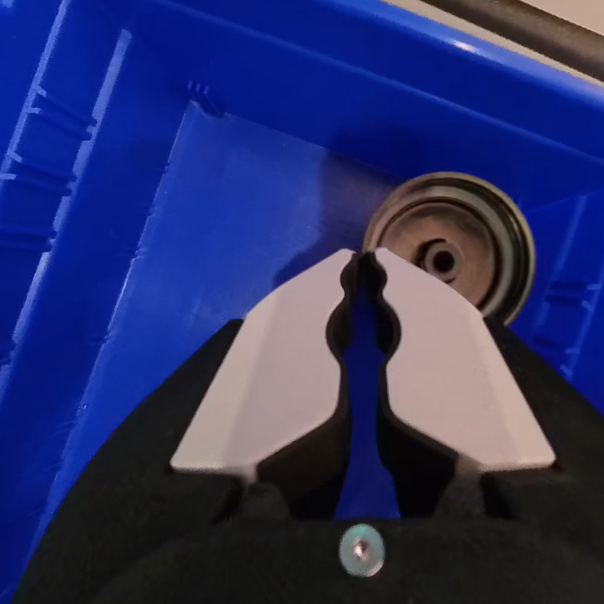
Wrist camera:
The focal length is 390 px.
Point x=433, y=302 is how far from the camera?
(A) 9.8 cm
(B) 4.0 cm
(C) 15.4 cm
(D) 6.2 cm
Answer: (A) 9.8 cm
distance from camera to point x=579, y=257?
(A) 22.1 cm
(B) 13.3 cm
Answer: (B) 13.3 cm
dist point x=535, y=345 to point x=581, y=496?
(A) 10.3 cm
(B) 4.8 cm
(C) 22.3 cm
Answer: (A) 10.3 cm
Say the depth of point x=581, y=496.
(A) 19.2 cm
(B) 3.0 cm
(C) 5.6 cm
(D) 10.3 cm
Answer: (C) 5.6 cm
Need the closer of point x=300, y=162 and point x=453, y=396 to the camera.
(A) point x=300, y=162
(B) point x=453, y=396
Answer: (B) point x=453, y=396
